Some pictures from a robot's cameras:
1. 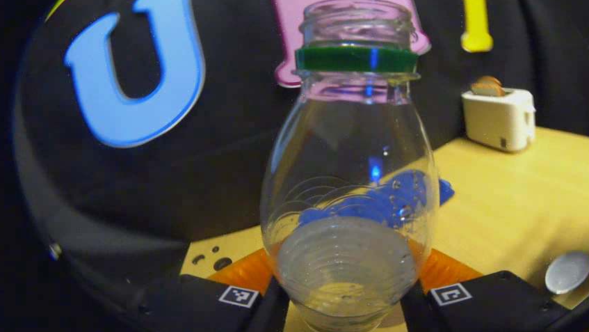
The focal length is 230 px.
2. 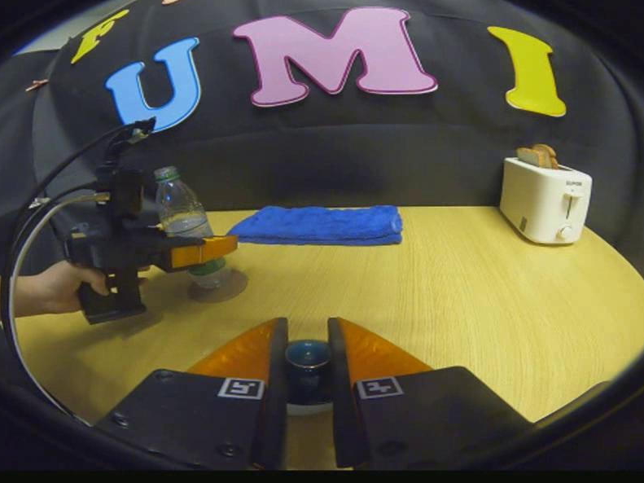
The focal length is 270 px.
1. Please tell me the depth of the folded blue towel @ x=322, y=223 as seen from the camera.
20.5 inches
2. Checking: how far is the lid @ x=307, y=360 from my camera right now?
4.1 inches
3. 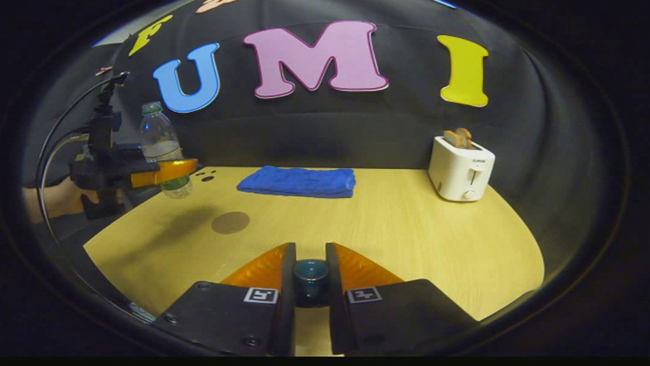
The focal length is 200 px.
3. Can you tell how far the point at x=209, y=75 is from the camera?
17.8 inches
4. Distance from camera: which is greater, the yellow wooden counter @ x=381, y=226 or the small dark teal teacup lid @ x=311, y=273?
the yellow wooden counter
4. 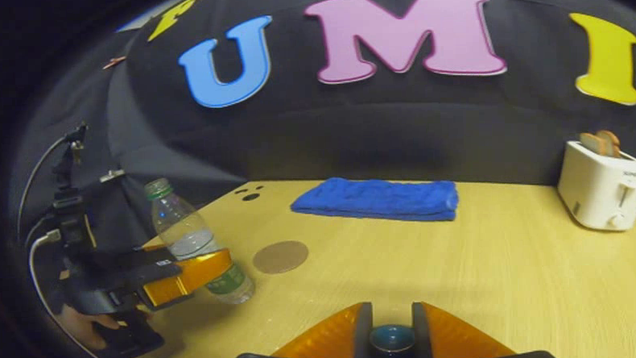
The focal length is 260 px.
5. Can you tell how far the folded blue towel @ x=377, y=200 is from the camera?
20.5 inches
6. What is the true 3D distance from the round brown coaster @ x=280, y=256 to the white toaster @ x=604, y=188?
22.5 inches
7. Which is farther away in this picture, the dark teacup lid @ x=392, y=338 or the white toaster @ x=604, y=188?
the white toaster
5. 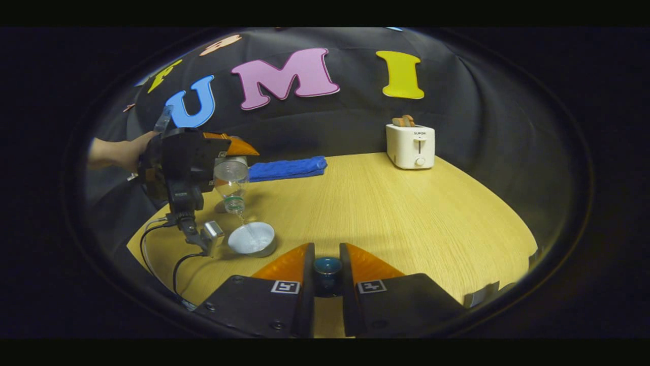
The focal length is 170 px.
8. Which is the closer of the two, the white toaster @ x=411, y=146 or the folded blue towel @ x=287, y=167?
the white toaster
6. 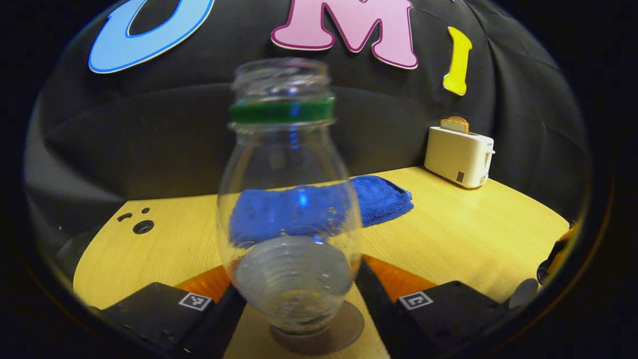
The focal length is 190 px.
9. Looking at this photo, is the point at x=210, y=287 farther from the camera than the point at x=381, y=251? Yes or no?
no
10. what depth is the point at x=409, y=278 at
3.7 inches
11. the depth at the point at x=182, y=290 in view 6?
2.6 inches
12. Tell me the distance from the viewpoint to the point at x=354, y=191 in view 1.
2.7 inches
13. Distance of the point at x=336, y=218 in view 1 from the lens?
2.8 inches
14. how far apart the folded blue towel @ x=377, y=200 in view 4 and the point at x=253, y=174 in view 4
16.8 inches
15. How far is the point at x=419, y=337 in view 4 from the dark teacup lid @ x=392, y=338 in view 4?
0.5 inches
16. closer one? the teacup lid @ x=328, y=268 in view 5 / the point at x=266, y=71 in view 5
the teacup lid @ x=328, y=268 in view 5
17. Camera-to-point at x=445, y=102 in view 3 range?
18.1 inches
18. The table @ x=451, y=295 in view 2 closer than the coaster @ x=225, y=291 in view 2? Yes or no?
yes
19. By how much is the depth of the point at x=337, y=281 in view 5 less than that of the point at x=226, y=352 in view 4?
5.8 inches
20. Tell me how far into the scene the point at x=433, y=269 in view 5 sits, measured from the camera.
6.2 inches
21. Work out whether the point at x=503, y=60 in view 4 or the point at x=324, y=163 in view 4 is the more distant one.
the point at x=324, y=163 in view 4
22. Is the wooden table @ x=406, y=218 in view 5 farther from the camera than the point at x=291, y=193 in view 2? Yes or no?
no
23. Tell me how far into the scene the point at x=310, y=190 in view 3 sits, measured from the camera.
20.6 inches
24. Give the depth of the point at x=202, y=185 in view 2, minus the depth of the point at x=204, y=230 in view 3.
9.0 inches
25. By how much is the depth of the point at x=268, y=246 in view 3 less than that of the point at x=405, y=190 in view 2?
8.5 inches
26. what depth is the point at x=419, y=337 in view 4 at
3.3 inches
